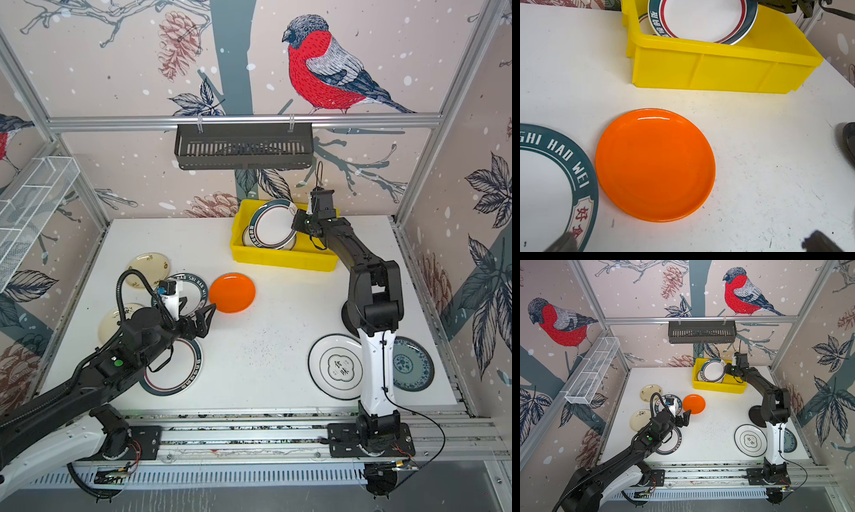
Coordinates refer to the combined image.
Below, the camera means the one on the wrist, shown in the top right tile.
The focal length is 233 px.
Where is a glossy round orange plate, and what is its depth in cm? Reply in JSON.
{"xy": [655, 163], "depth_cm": 30.2}
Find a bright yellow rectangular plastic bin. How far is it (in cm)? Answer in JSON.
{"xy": [715, 69], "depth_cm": 39.9}
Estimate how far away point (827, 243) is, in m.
0.08
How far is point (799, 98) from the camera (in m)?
0.52
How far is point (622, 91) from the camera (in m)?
0.37
